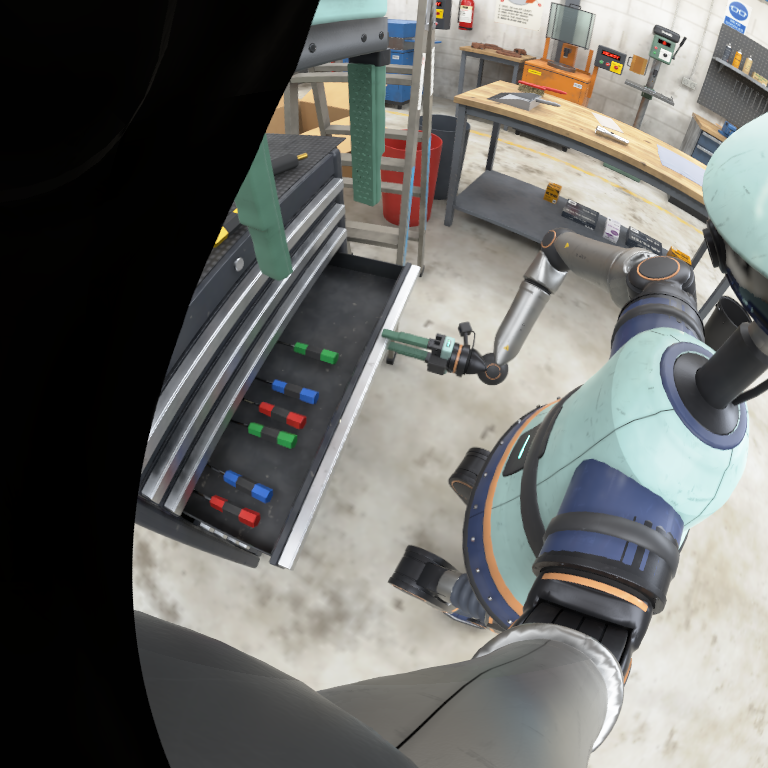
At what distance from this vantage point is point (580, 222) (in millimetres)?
1937

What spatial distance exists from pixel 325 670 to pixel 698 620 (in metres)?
1.425

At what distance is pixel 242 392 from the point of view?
0.653 meters

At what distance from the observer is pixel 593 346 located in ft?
5.387

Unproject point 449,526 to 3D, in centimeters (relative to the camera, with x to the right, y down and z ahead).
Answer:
(22.1, 48.0, 121.9)

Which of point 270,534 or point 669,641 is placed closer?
point 270,534

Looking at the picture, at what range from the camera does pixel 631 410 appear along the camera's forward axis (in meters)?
0.244

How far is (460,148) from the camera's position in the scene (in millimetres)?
1668

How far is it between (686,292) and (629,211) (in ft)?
9.479

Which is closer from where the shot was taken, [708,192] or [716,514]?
[708,192]

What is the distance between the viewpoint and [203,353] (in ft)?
1.677

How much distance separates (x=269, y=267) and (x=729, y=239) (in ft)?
0.793

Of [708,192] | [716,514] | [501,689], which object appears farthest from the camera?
[716,514]

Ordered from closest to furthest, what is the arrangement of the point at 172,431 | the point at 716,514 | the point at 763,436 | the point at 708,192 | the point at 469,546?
the point at 708,192 < the point at 469,546 < the point at 172,431 < the point at 716,514 < the point at 763,436

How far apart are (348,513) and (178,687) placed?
4.256 ft

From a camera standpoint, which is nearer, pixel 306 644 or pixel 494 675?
pixel 494 675

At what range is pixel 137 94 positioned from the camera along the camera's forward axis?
0.071ft

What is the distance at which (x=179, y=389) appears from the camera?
1.568 feet

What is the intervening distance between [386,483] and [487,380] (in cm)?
68.4

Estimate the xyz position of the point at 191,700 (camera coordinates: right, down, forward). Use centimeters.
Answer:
(-1.4, 2.2, 1.8)

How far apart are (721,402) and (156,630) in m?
0.332

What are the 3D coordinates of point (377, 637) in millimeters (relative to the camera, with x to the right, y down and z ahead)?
(-20, 793, 1020)

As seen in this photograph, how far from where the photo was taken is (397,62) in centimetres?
289.2
